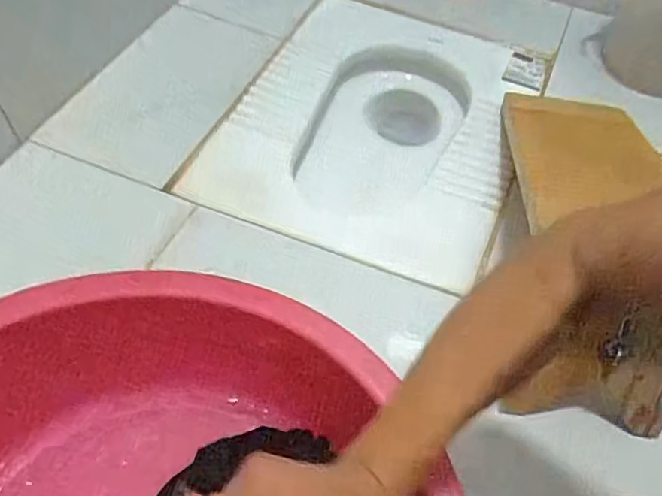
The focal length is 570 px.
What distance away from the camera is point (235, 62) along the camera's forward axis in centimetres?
118.8

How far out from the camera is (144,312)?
554 mm

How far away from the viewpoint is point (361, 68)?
3.471 ft

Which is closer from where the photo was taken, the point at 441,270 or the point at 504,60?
the point at 441,270

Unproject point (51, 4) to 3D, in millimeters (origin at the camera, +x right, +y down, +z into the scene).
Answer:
(-670, -582, 1482)

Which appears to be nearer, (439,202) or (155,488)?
(155,488)

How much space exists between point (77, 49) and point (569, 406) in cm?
150.9

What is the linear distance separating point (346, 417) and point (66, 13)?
4.542 ft

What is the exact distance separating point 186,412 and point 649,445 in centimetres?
51.7

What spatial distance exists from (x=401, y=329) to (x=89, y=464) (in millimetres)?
471

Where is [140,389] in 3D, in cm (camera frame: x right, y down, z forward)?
(-19.9, 14.9, 59.8)

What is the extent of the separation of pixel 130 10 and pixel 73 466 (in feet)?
4.123

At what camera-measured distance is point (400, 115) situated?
1.143 m

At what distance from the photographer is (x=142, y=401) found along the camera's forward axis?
1.983 ft

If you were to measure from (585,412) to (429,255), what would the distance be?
0.375 m

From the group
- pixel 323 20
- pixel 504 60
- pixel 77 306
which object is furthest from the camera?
pixel 323 20

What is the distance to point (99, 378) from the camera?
1.916 ft

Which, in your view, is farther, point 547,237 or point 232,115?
point 232,115

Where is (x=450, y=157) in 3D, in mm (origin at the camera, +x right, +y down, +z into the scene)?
(189, -140, 899)

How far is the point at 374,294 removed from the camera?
0.848 metres

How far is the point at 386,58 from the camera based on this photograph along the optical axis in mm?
1092

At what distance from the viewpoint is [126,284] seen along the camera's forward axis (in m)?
0.552

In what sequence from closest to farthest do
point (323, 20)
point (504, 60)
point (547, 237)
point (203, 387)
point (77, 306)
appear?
point (547, 237)
point (77, 306)
point (203, 387)
point (504, 60)
point (323, 20)
